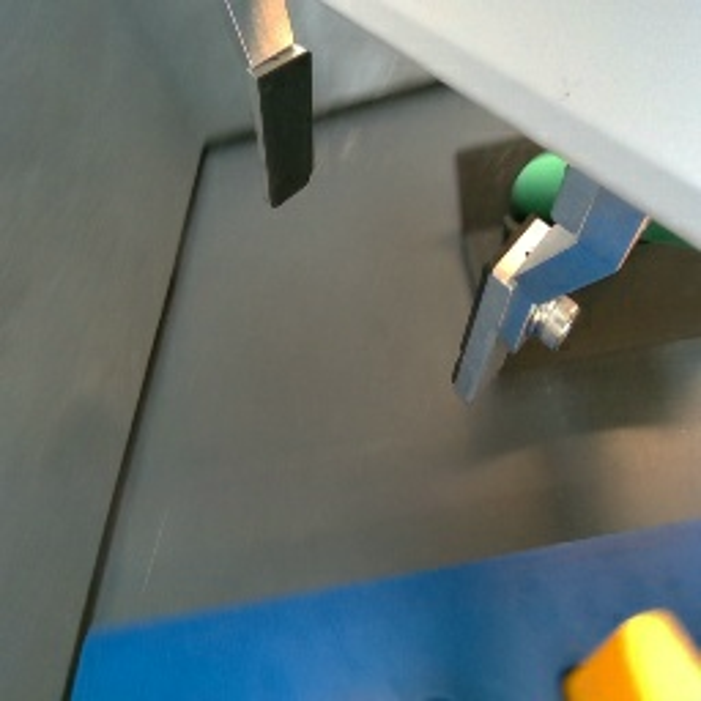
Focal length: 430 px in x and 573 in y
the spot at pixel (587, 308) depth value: 20 centimeters
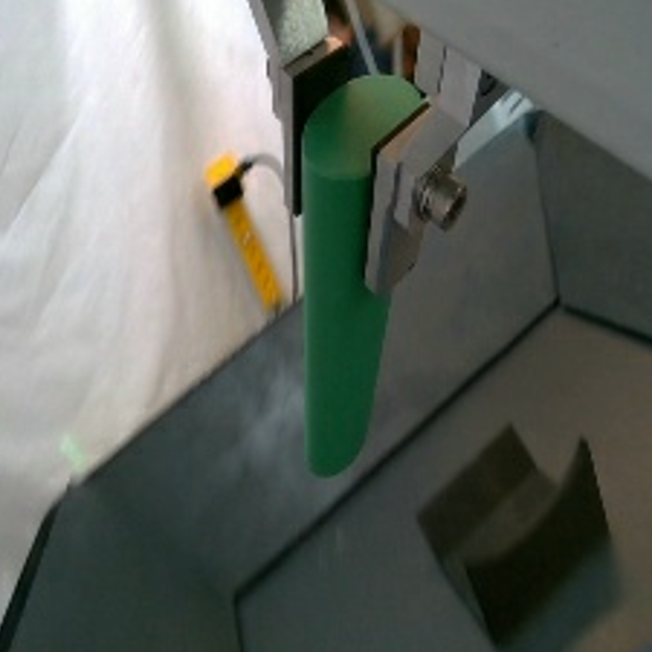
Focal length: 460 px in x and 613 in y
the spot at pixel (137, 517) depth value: 57 centimeters
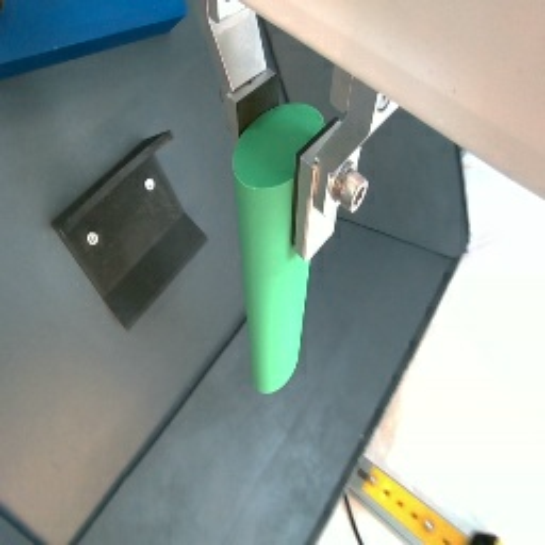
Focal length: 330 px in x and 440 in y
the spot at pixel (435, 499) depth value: 46 centimeters
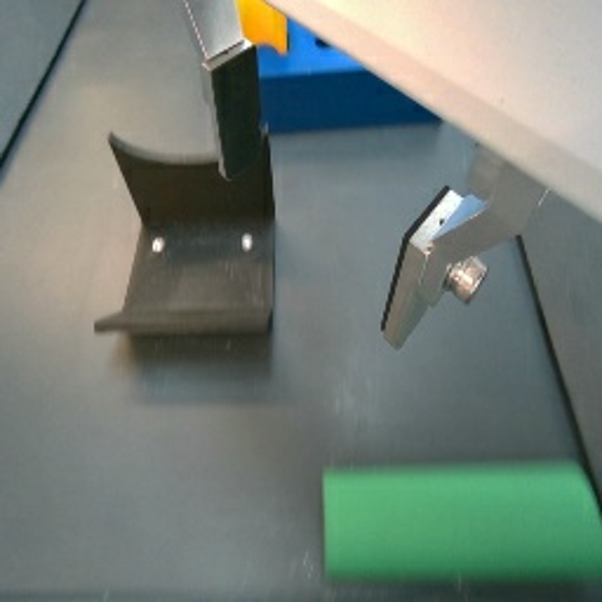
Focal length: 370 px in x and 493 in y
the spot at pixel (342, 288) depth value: 30 centimeters
